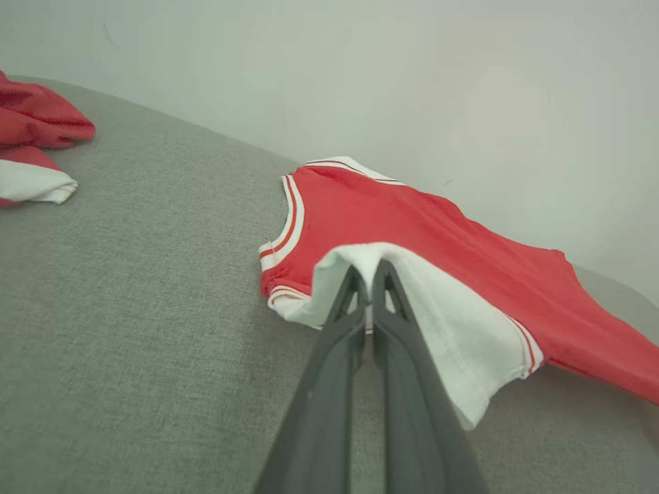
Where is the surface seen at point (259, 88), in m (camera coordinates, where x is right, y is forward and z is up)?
(-0.107, 0.514, 0.243)

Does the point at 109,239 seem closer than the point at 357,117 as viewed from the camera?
Yes

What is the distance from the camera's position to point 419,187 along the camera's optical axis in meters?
0.61

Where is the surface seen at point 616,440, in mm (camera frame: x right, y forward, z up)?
(234, 246, -160)

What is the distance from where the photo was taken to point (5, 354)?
160mm

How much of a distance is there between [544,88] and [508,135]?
89 millimetres

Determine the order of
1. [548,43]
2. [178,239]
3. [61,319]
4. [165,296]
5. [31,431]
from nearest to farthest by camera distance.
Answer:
1. [31,431]
2. [61,319]
3. [165,296]
4. [178,239]
5. [548,43]

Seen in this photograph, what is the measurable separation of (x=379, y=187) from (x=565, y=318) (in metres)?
0.24

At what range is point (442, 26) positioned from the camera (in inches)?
18.05

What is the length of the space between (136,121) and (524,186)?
62.0 cm

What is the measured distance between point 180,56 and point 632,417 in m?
0.69

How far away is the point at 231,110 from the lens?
0.53 metres

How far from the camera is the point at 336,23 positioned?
0.46 m

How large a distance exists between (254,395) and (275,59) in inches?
18.58

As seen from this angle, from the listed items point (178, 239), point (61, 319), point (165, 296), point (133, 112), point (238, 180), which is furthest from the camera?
point (133, 112)

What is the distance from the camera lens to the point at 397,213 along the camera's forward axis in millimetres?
377

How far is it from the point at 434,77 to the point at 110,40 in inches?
18.70

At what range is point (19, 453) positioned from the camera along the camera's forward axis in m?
0.14

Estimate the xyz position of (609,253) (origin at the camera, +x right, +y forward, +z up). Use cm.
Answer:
(63.0, 68.4, -1.6)

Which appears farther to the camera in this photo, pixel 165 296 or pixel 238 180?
pixel 238 180

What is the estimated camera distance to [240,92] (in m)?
0.52

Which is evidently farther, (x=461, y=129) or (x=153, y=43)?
(x=461, y=129)

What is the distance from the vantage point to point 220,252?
0.24 meters
